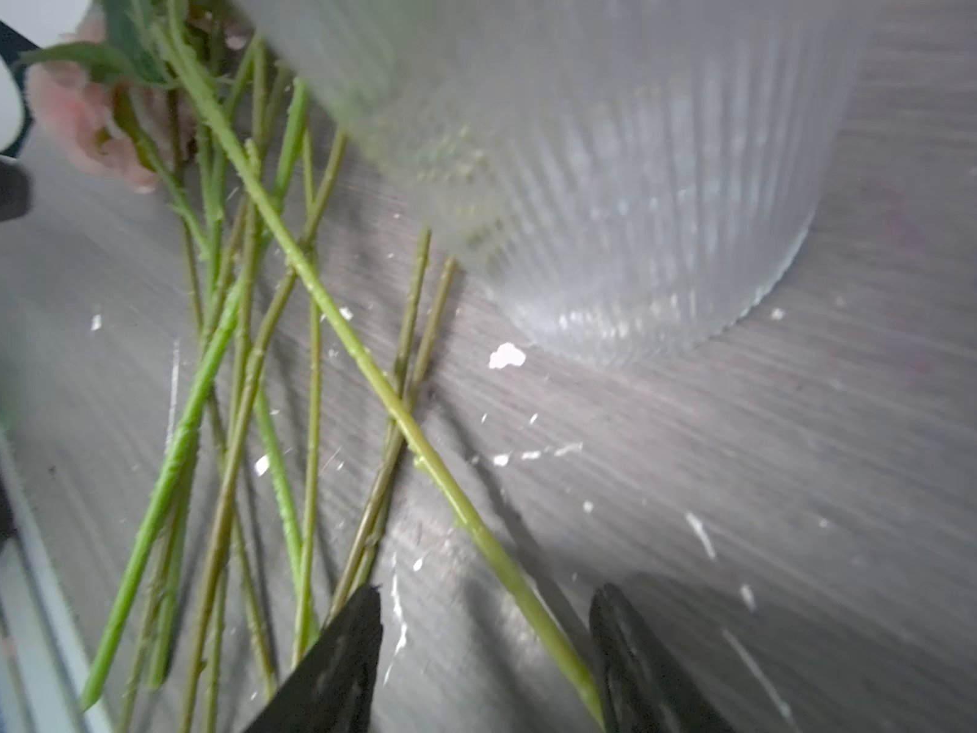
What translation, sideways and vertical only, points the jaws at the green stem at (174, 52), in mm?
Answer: Shift it 132 mm to the left and 123 mm up.
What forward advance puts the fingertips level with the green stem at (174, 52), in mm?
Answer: Approx. 155 mm.
